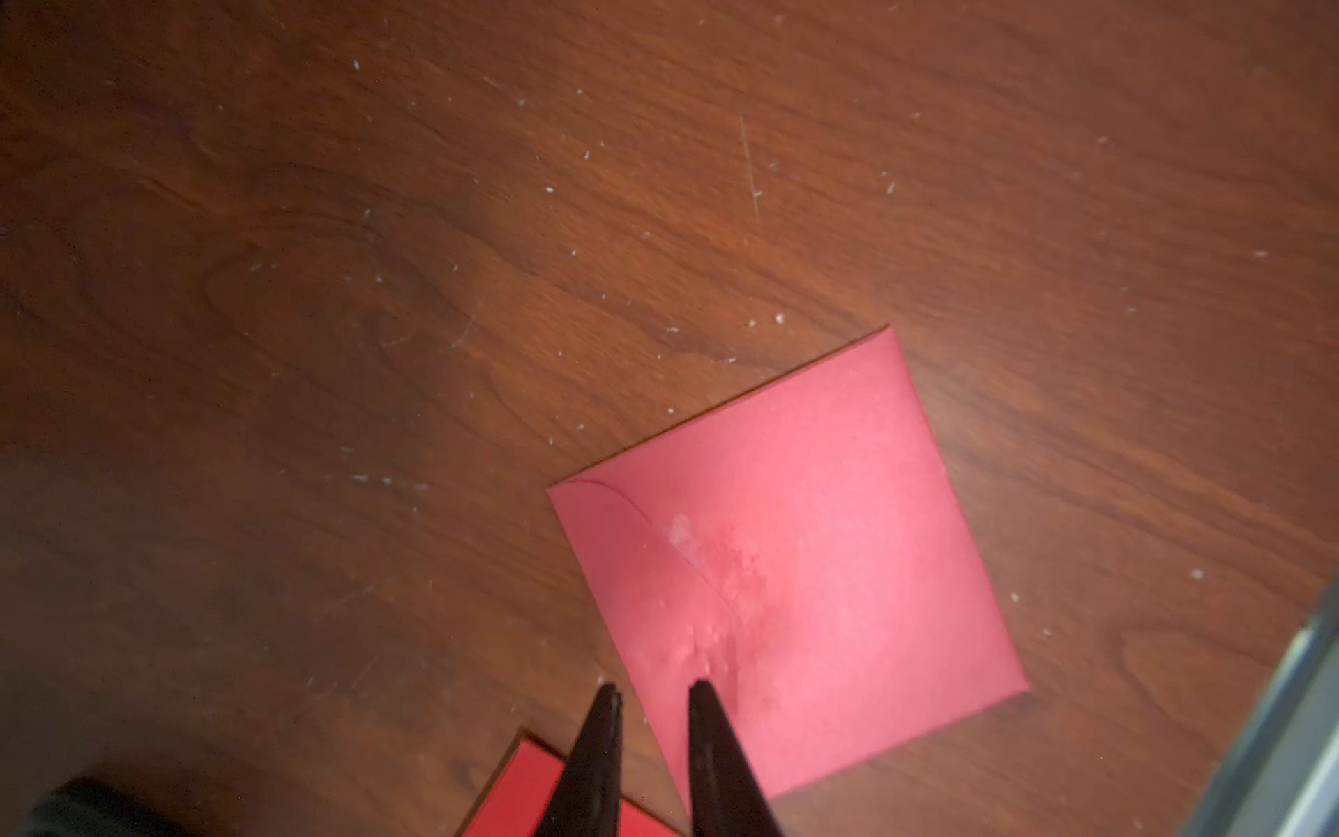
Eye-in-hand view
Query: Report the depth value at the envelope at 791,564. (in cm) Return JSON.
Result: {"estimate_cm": 14.0}
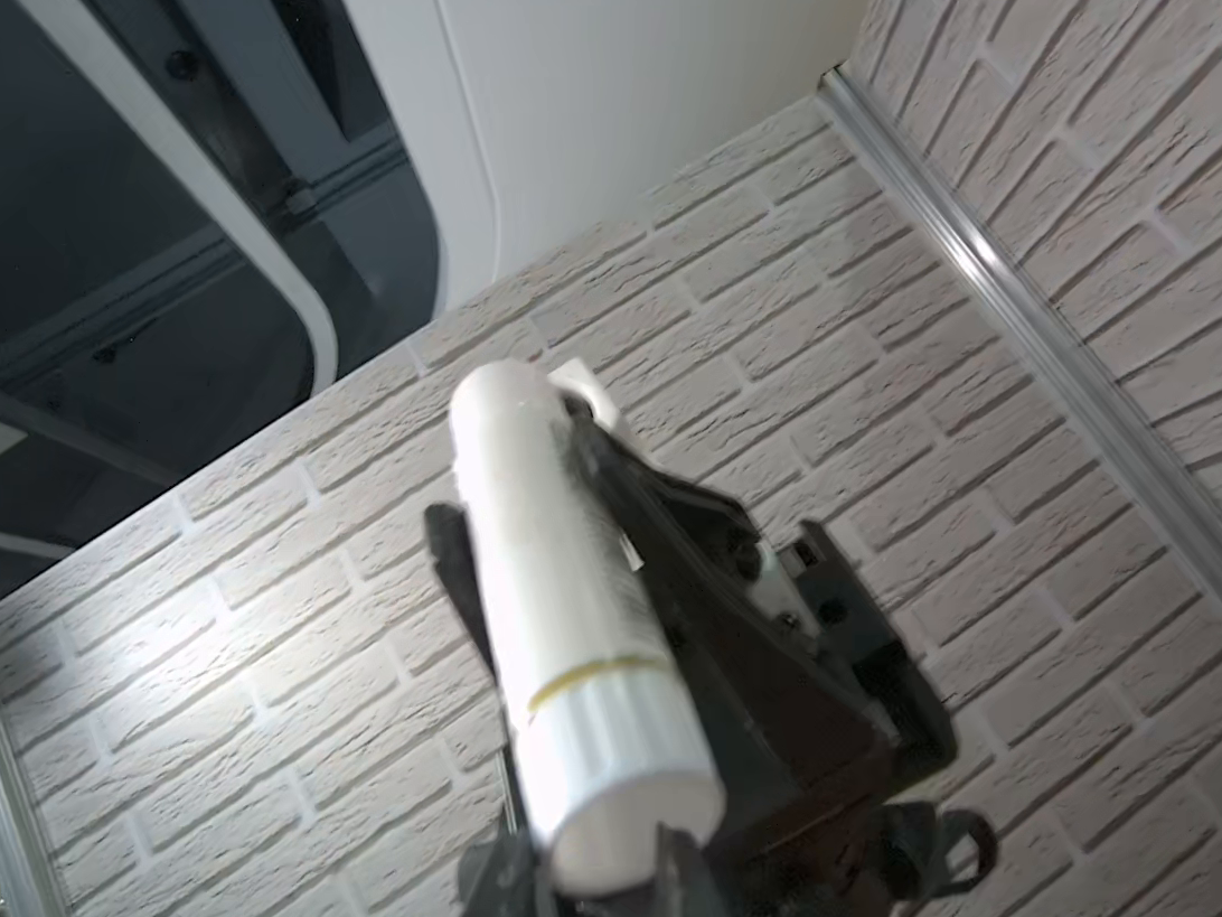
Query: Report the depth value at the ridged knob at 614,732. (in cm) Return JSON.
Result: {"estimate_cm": 9.1}
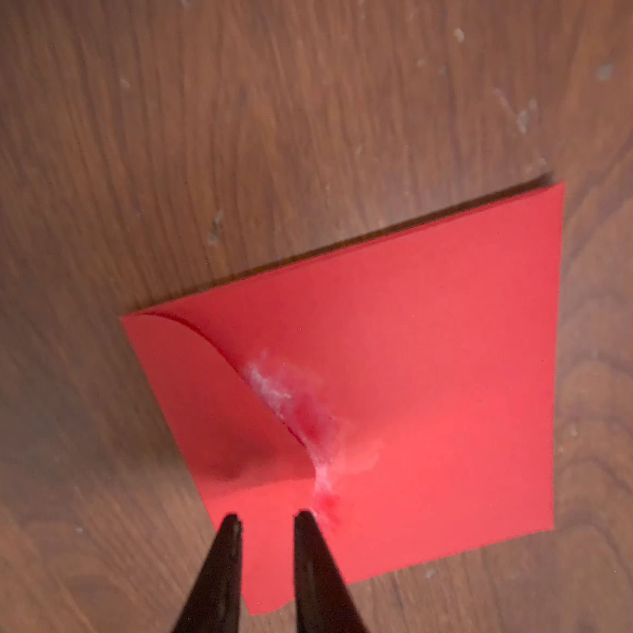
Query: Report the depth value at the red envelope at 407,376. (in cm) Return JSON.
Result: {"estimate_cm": 10.3}
